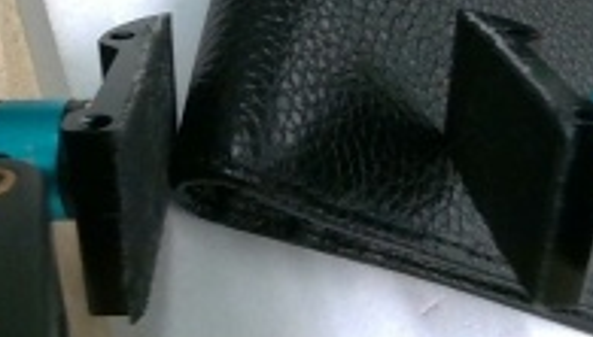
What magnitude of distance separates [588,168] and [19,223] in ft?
0.214

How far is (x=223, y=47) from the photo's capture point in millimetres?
112

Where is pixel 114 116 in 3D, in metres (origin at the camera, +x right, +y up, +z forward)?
(-0.022, 0.006, 0.078)

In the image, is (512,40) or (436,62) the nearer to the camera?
(512,40)

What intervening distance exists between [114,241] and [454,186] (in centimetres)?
6.6

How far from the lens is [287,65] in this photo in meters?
0.110

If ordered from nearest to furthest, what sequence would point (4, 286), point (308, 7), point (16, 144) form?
1. point (4, 286)
2. point (16, 144)
3. point (308, 7)

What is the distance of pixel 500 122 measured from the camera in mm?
99

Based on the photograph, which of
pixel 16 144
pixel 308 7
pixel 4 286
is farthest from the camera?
pixel 308 7

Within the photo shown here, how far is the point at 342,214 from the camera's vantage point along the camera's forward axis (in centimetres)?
10.7

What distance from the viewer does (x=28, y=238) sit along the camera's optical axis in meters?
0.065

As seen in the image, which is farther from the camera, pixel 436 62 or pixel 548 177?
pixel 436 62

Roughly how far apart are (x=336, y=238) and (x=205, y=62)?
0.038 meters

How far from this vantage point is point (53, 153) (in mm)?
80

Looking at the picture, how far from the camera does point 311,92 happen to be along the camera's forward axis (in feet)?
0.364

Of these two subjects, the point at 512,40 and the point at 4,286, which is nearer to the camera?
the point at 4,286

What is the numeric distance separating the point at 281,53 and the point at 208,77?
0.51 inches

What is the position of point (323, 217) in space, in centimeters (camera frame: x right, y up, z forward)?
(0.4, -0.7, 10.5)

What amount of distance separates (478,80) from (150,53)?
2.02 inches

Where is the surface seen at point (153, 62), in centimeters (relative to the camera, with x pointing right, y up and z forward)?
(-2.1, 1.6, 9.4)

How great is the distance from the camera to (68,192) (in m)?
0.079

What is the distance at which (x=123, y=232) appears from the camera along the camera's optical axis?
0.081 meters

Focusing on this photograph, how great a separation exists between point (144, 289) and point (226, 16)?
0.168ft
